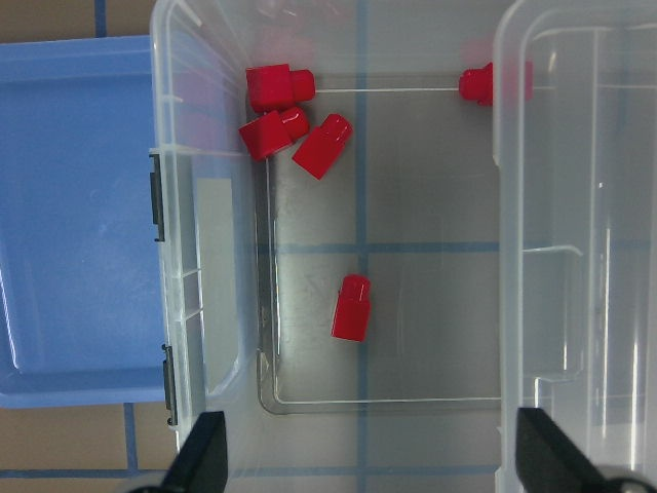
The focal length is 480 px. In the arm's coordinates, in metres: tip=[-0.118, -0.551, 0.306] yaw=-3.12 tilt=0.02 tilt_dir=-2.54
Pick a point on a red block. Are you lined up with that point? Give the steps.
Red block: pixel (320, 149)
Spot straight below the gripper: (341, 275)
Offset right in the image ≈ -0.017 m
Offset up in the image ≈ 0.116 m
Image right, in the arm's axes = (cos(yaw), sin(yaw)) = (cos(-3.12), sin(-3.12)) = (-1.000, -0.022)
Image up, in the arm's axes = (-sin(yaw), cos(yaw)) = (0.022, -1.000)
Move = offset right · image right + offset up · image up = -0.017 · (-1.000, -0.022) + 0.116 · (0.022, -1.000) = (0.020, -0.116) m
New position = tip + move = (-0.118, -0.551) + (0.020, -0.116) = (-0.098, -0.667) m
Length of the move = √(0.020² + (-0.116)²) = 0.118 m
Lined up (within 0.02 m)? 0.118 ≥ 0.02, so no
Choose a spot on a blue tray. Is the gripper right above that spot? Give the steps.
Blue tray: pixel (83, 334)
Spot straight below the gripper: (341, 275)
Offset right in the image ≈ -0.256 m
Offset up in the image ≈ -0.054 m
Image right, in the arm's axes = (cos(yaw), sin(yaw)) = (cos(-3.12), sin(-3.12)) = (-1.000, -0.022)
Image up, in the arm's axes = (-sin(yaw), cos(yaw)) = (0.022, -1.000)
Move = offset right · image right + offset up · image up = -0.256 · (-1.000, -0.022) + (-0.054) · (0.022, -1.000) = (0.255, 0.060) m
New position = tip + move = (-0.118, -0.551) + (0.255, 0.060) = (0.137, -0.491) m
Length of the move = √(0.255² + 0.060²) = 0.262 m
Lined up (within 0.02 m)? 0.262 ≥ 0.02, so no
